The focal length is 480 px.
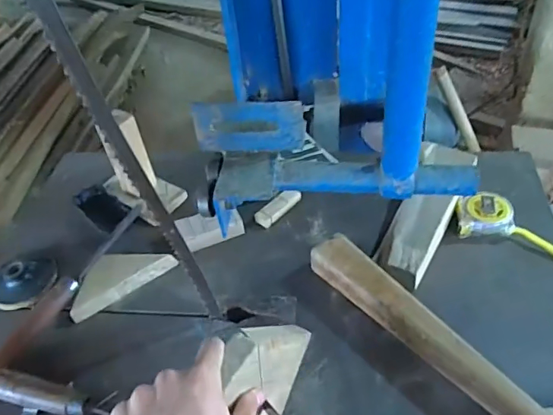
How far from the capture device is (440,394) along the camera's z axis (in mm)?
510

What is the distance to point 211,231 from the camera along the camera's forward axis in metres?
0.679

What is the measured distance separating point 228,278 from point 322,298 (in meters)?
0.131

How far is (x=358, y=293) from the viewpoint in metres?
0.569

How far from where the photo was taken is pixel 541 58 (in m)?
1.127

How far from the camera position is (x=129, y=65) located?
226.2 centimetres

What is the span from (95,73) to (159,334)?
5.637 feet

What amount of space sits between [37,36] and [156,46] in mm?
718

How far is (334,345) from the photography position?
0.561 m

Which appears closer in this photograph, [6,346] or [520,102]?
[6,346]

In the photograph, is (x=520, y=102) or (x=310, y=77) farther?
(x=520, y=102)

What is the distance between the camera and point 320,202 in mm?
726

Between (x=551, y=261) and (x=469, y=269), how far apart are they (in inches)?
3.89

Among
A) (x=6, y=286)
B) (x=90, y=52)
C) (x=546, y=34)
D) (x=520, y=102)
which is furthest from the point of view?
(x=90, y=52)

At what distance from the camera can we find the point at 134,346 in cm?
58.1

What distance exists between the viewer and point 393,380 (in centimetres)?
52.7

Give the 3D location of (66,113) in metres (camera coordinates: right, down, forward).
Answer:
(-0.750, -0.335, 1.725)

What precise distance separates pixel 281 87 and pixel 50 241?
0.526m

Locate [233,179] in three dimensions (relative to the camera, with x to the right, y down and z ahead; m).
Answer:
(-0.037, -0.024, 0.419)

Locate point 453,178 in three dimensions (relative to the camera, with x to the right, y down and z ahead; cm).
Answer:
(14.8, -2.4, 40.5)

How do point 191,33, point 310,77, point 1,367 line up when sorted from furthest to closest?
point 191,33 → point 310,77 → point 1,367

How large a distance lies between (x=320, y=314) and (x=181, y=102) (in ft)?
7.081
